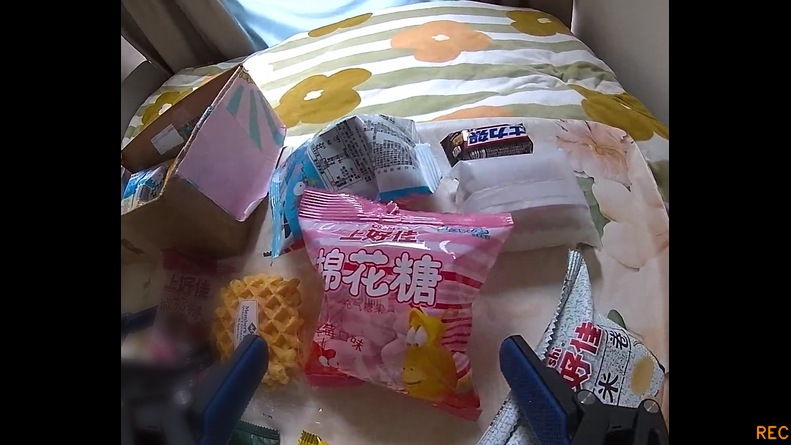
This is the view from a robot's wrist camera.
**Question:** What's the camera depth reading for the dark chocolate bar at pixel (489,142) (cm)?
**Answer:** 20.3 cm.

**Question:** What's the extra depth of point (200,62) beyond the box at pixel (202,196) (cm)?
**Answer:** 91.8 cm.

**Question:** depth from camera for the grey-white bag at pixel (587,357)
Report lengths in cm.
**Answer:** 8.4 cm.

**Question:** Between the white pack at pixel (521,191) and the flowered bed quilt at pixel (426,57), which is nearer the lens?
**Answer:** The white pack.

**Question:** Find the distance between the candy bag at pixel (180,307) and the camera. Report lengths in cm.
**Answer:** 18.4 cm.

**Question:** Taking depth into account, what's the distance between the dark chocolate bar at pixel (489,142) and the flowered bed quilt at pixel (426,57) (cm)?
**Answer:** 58.3 cm.

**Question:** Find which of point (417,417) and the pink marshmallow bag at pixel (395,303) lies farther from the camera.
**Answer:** Point (417,417).

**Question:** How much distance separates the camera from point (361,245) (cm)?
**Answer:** 12.7 cm.

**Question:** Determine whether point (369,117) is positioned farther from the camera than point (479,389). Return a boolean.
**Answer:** True

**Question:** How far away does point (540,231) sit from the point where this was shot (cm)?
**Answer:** 15.5 cm.

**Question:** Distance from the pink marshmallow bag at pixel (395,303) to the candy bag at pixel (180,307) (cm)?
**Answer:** 21.1 cm.

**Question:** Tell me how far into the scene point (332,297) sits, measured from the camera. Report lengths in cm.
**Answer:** 12.0 cm.

